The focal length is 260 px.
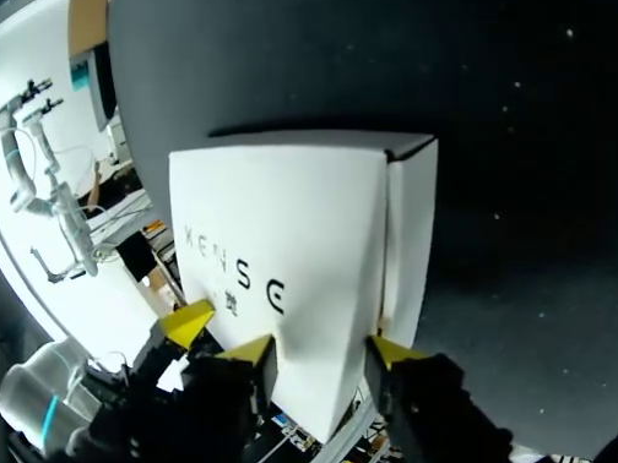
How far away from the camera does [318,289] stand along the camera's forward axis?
9.6cm

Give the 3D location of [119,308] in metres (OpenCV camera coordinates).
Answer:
(-2.641, 1.029, 2.736)

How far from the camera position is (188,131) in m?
0.237

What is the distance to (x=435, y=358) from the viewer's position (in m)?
0.074

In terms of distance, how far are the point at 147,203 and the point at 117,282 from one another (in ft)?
6.317

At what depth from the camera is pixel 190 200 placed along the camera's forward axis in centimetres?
16.4

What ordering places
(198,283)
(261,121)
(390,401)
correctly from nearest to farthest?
1. (390,401)
2. (261,121)
3. (198,283)

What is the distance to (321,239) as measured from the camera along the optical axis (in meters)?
0.092

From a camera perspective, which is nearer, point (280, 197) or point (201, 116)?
point (280, 197)

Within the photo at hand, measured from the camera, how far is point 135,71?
0.287m

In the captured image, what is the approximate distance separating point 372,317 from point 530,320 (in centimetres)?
8.7

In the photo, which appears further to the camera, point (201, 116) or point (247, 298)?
point (201, 116)

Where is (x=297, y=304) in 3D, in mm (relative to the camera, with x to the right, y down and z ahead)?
(-5, 31, 107)

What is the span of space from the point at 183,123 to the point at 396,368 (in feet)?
0.932

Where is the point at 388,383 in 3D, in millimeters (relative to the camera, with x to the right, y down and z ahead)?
(26, 51, 72)

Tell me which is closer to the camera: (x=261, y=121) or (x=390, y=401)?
(x=390, y=401)

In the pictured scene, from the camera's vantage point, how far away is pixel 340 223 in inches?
3.54

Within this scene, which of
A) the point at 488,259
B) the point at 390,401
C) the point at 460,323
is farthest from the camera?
the point at 460,323

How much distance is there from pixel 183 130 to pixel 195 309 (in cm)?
19.2

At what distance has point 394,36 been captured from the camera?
0.249 ft

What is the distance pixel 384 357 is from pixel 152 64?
0.374 metres

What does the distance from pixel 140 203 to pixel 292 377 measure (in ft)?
6.568

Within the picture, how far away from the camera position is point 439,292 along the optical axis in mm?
125
